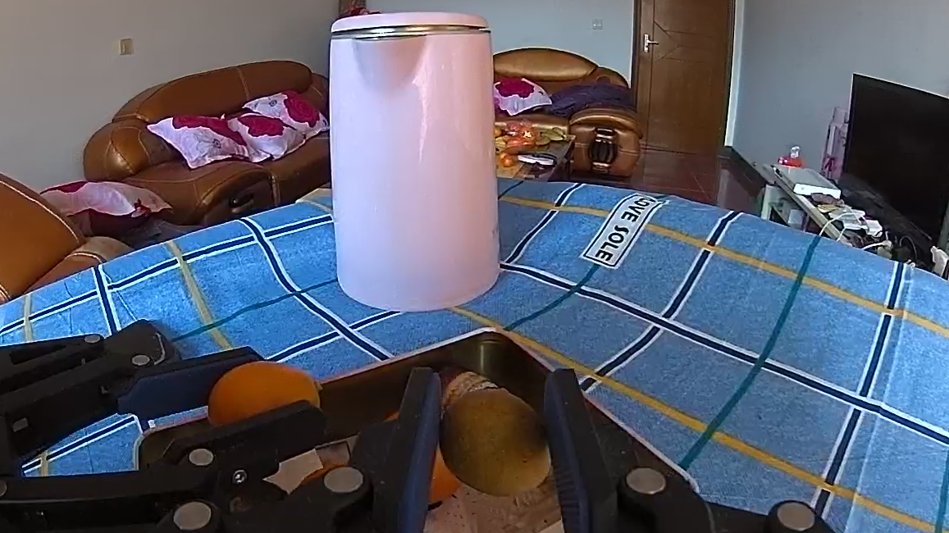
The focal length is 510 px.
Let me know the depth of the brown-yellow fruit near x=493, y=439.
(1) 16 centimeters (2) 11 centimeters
2
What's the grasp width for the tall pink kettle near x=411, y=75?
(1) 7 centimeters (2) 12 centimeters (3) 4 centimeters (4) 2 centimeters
2
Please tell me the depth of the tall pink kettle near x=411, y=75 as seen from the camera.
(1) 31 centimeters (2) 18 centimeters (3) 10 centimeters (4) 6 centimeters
1
